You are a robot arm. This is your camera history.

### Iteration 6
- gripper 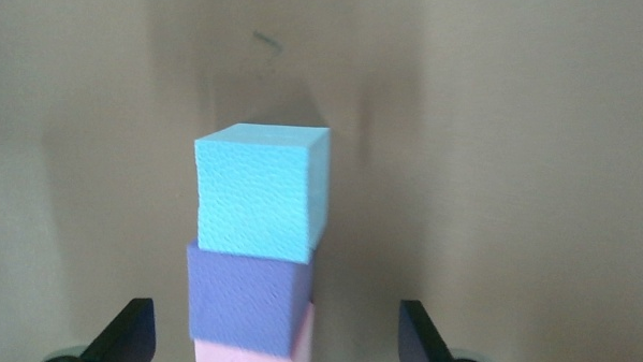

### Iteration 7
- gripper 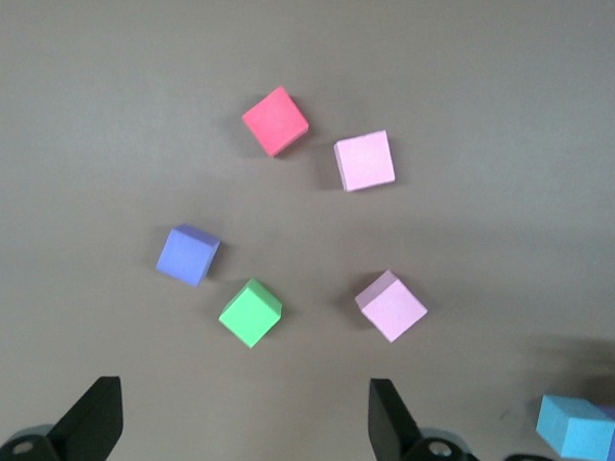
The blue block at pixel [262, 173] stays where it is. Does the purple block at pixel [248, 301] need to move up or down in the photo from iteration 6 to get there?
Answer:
up
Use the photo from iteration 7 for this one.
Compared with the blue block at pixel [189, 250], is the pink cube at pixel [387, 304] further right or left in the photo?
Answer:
right
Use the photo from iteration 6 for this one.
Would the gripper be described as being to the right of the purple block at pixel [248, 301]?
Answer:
Yes
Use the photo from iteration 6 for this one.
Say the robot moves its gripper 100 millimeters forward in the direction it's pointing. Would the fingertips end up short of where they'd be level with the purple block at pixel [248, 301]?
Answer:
No
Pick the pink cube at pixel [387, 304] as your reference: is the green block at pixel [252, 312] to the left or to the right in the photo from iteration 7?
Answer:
left
